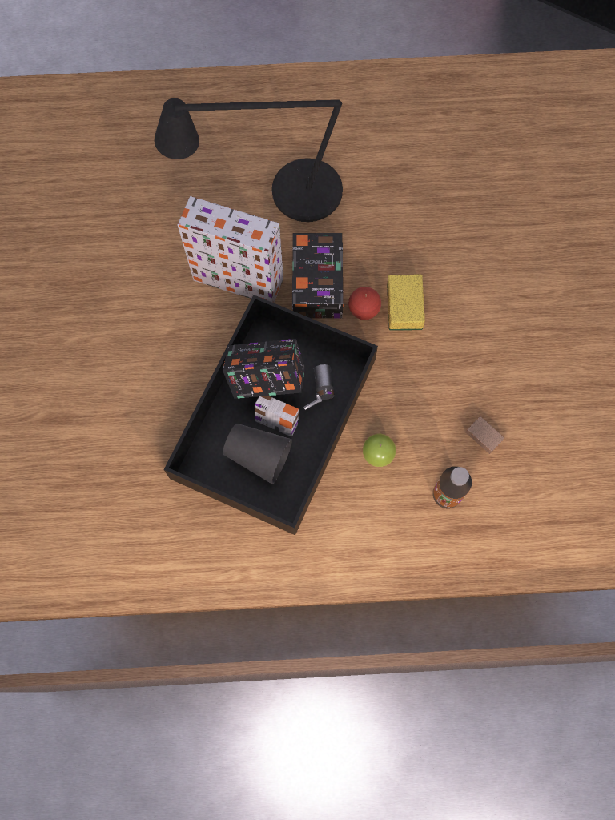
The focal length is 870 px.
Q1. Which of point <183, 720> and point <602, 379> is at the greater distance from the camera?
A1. point <183, 720>

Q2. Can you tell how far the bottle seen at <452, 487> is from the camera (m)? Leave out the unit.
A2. 1.51

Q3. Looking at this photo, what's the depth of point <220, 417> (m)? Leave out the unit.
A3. 1.68

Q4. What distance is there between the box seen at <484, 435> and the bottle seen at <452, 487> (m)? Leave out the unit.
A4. 0.18

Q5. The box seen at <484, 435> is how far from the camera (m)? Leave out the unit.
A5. 1.65

